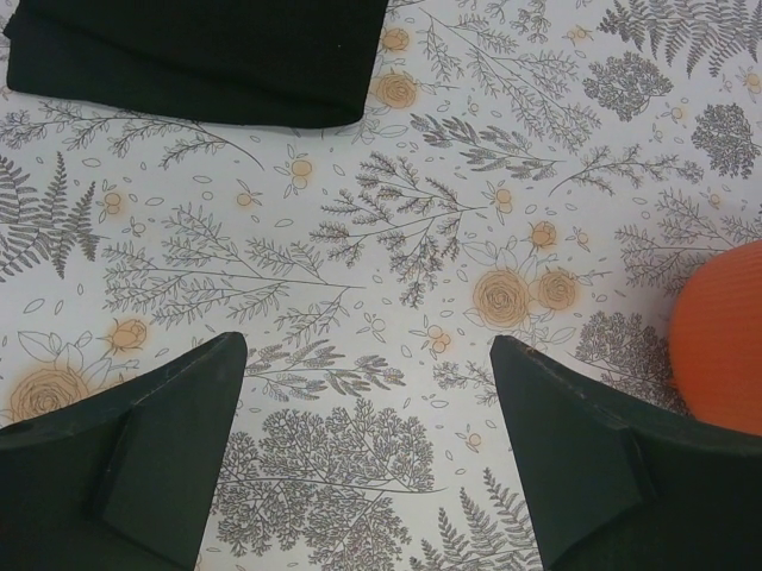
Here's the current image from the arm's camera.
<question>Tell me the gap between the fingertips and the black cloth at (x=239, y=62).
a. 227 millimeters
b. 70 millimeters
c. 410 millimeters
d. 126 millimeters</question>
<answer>a.</answer>
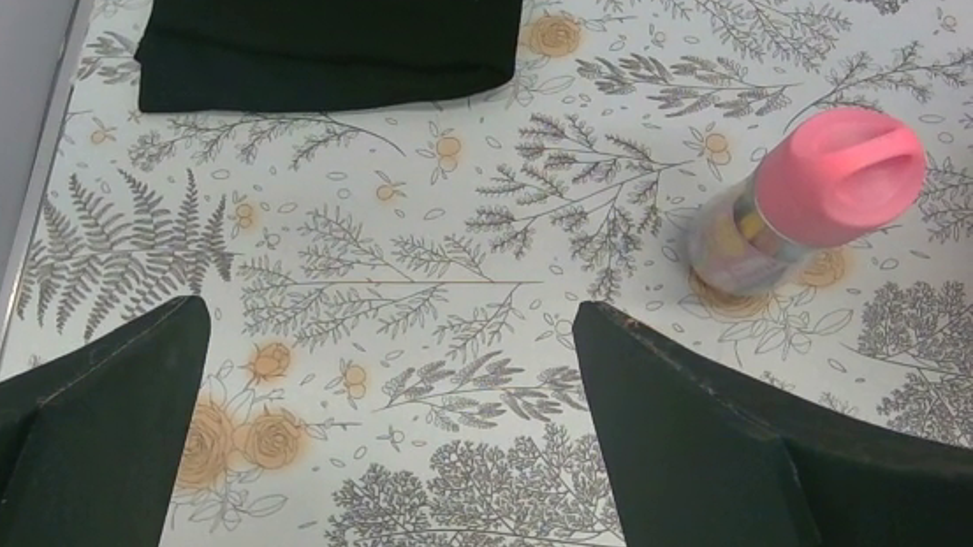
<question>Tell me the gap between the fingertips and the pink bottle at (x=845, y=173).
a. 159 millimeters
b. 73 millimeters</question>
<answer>a.</answer>
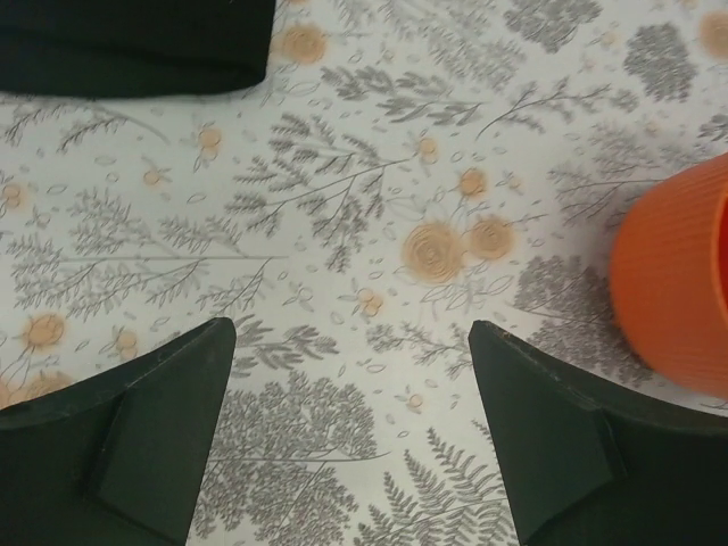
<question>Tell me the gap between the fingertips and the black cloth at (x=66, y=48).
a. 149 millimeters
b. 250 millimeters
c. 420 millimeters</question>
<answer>b.</answer>
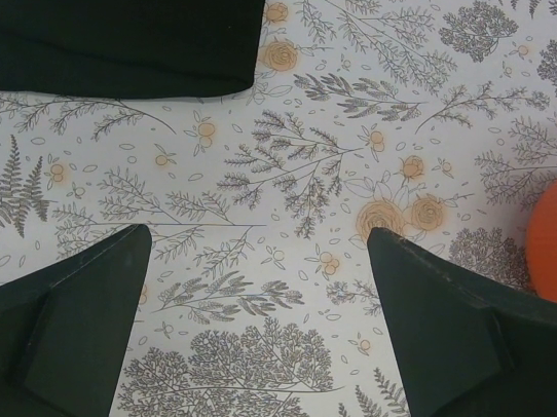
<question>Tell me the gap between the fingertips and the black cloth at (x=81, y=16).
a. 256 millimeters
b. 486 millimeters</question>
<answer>a.</answer>
